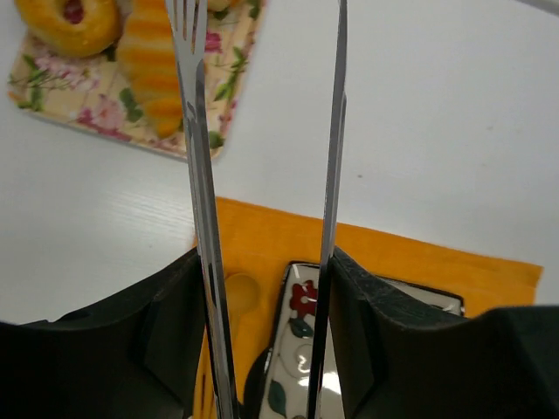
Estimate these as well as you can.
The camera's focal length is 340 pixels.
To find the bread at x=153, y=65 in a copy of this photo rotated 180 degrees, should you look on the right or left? Right
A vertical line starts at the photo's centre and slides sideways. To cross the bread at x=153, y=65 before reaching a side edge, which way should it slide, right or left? Left
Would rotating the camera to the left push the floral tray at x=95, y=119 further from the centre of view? No
